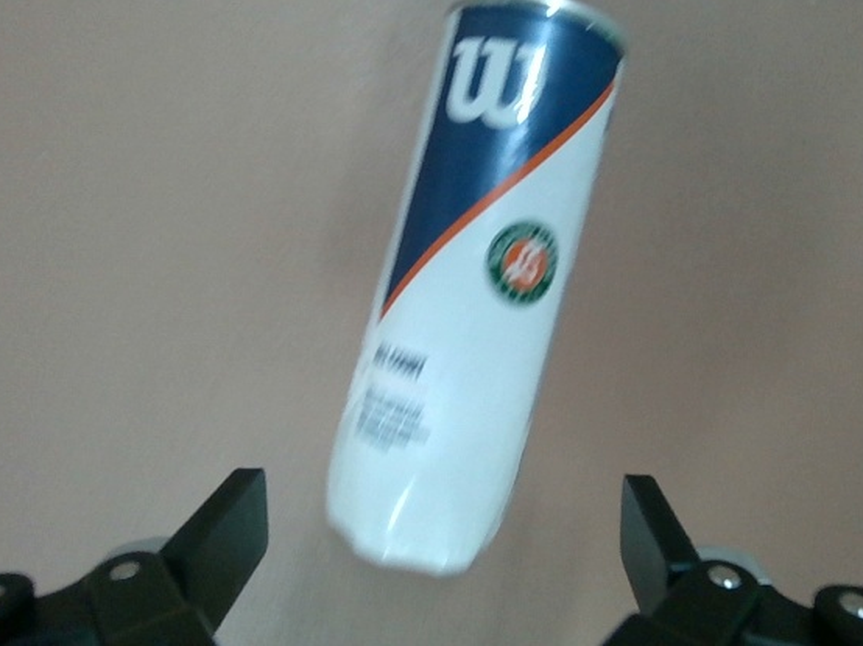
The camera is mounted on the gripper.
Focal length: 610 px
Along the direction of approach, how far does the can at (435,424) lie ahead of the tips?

4.5 centimeters

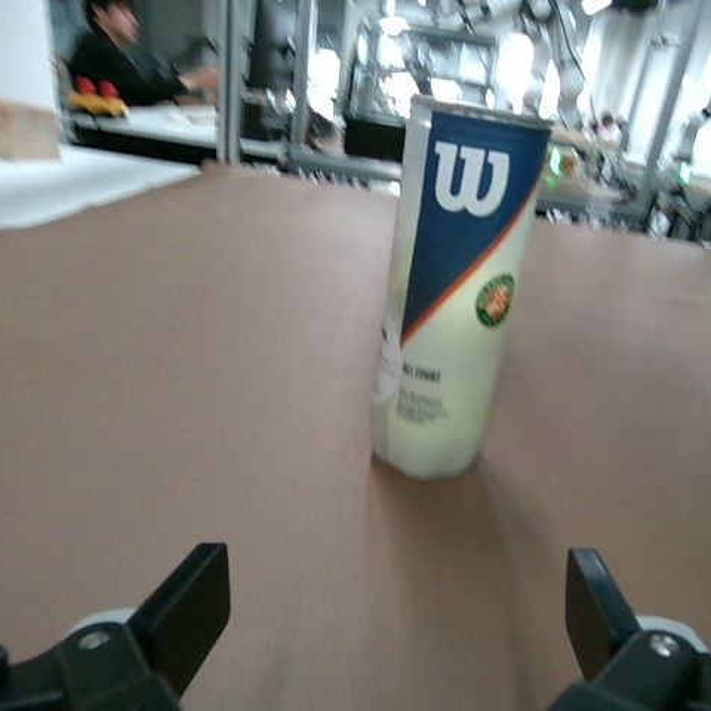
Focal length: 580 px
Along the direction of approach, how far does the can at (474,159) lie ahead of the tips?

11.9 centimeters

